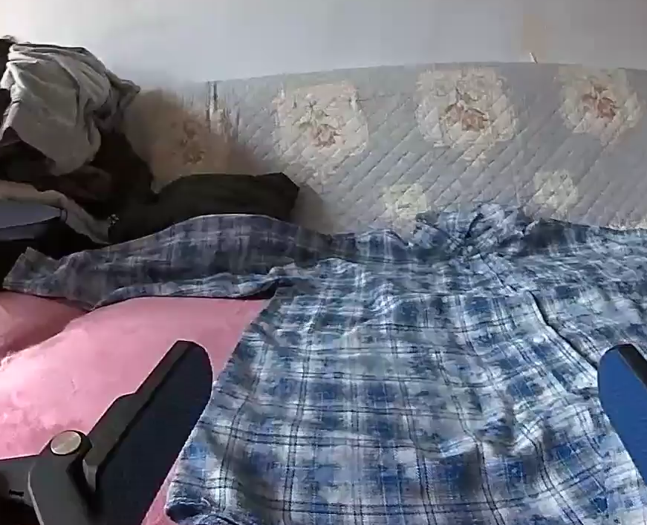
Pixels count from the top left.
pixel 506,379 depth (from camera) ... 383 millimeters
lens-to-pixel 452,468 distance ... 270 millimeters
3D dist pixel 506,379 to pixel 452,468 ... 143 millimeters
